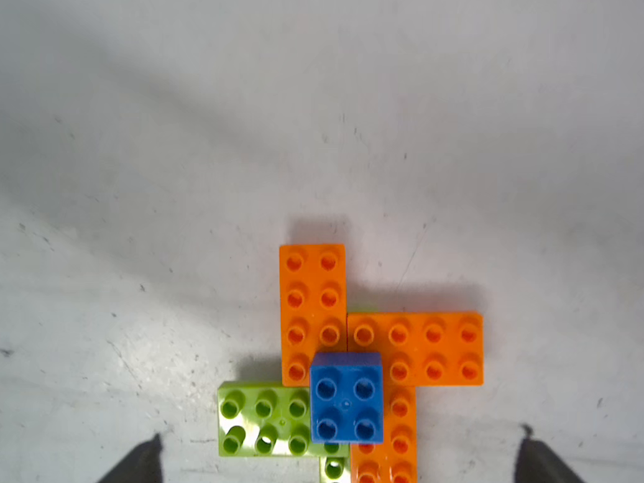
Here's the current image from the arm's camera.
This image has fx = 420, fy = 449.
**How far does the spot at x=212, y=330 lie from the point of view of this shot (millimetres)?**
about 222 millimetres

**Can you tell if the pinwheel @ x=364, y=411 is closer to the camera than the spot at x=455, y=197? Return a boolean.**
true

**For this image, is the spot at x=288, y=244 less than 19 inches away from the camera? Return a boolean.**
true

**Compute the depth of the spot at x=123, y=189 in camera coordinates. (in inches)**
about 8.8 inches

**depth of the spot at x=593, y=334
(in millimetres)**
about 204 millimetres

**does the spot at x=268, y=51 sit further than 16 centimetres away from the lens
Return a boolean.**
true

